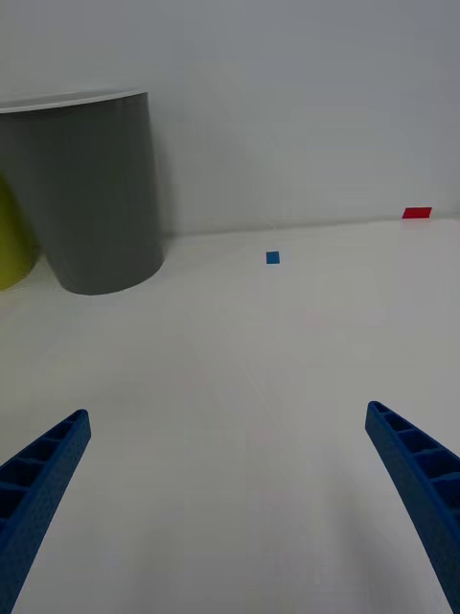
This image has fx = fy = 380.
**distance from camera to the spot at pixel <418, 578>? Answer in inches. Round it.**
8 inches

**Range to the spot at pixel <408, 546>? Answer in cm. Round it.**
22 centimeters

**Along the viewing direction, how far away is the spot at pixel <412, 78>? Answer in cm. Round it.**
51 centimeters

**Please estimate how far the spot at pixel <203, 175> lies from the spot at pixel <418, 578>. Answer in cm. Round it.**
54 centimeters

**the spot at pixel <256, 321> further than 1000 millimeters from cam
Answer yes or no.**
no

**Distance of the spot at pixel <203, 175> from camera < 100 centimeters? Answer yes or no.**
yes

